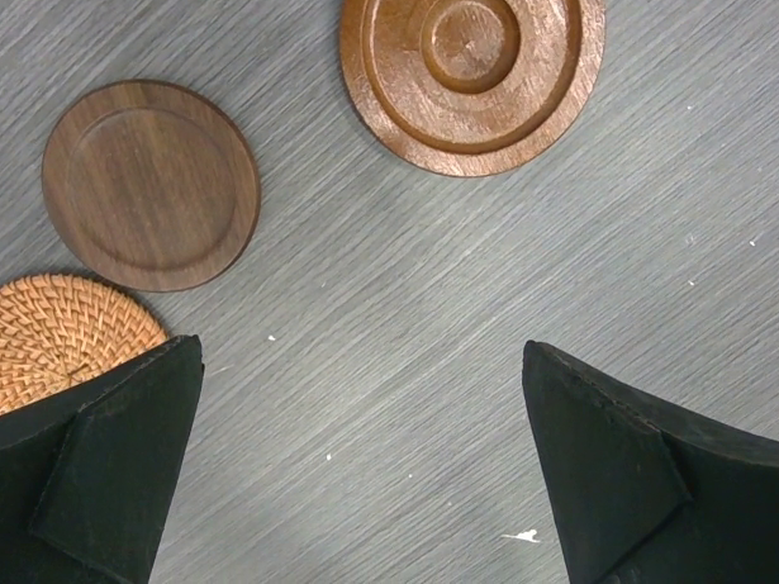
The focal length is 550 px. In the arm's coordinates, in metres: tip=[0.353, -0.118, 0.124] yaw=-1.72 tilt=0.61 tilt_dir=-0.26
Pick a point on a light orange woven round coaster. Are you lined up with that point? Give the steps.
Light orange woven round coaster: pixel (55, 330)
Spot straight below the gripper: (346, 261)
Offset right in the picture ≈ -0.132 m
Offset up in the picture ≈ -0.027 m
Picture right, in the arm's axes = (cos(yaw), sin(yaw)) = (cos(-1.72), sin(-1.72)) = (-0.149, -0.989)
Picture up, in the arm's axes = (-sin(yaw), cos(yaw)) = (0.989, -0.149)
Move = offset right × picture right + offset up × picture up = -0.132 × (-0.149, -0.989) + (-0.027) × (0.989, -0.149) = (-0.007, 0.135) m
Target = tip + move = (0.353, -0.118) + (-0.007, 0.135) = (0.346, 0.017) m
Length of the move = √((-0.007)² + 0.135²) = 0.135 m
Lined up (within 0.02 m)? 0.135 ≥ 0.02, so no
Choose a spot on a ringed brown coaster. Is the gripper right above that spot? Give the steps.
Ringed brown coaster: pixel (151, 185)
Spot straight below the gripper: (346, 261)
Offset right in the picture ≈ -0.081 m
Offset up in the picture ≈ 0.037 m
Picture right, in the arm's axes = (cos(yaw), sin(yaw)) = (cos(-1.72), sin(-1.72)) = (-0.149, -0.989)
Picture up, in the arm's axes = (-sin(yaw), cos(yaw)) = (0.989, -0.149)
Move = offset right × picture right + offset up × picture up = -0.081 × (-0.149, -0.989) + 0.037 × (0.989, -0.149) = (0.049, 0.075) m
Target = tip + move = (0.353, -0.118) + (0.049, 0.075) = (0.402, -0.043) m
Length of the move = √(0.049² + 0.075²) = 0.090 m
Lined up (within 0.02 m)? 0.090 ≥ 0.02, so no
